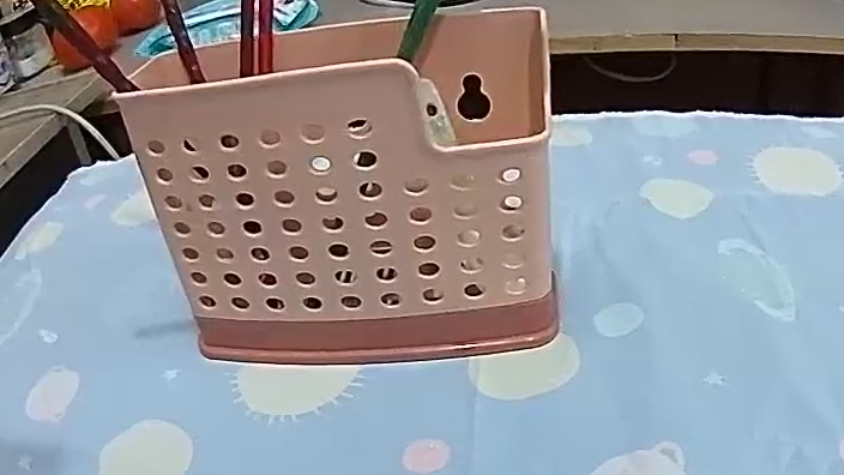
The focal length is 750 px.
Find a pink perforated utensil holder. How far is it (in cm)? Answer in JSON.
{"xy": [317, 228], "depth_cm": 30.9}
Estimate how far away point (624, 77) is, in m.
0.707
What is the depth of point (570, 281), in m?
0.383
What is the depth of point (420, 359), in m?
0.347
